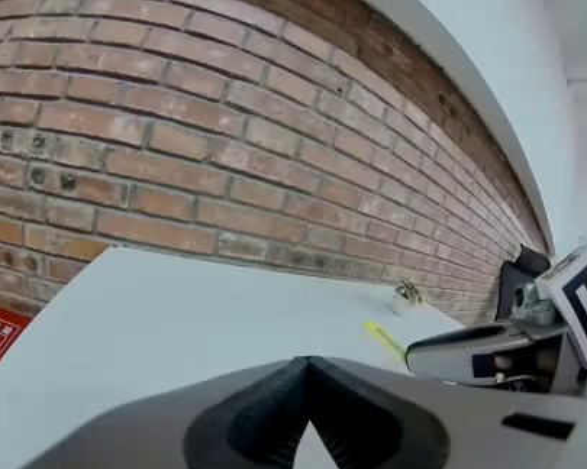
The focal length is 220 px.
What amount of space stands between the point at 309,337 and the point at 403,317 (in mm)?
265

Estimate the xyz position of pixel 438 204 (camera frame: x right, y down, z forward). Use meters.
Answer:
(0.483, -0.104, 0.645)

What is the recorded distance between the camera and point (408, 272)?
0.670 metres

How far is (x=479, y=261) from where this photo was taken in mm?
876

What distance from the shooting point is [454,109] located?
22.43 inches

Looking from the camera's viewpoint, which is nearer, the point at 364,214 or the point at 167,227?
the point at 167,227

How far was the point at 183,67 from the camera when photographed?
323 millimetres

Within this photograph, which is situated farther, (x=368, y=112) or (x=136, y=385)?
(x=368, y=112)

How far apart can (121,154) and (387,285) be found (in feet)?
2.449

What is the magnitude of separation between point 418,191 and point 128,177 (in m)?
0.719

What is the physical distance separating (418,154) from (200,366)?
690 millimetres

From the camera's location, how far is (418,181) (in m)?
0.584

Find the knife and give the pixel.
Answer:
[383, 337]

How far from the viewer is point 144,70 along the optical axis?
29.9 centimetres

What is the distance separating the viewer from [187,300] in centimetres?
28.5

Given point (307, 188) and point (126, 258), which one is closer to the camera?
point (126, 258)

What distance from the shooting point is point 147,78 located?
1.004ft

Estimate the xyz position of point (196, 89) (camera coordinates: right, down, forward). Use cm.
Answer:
(-17.8, -26.7, 34.3)
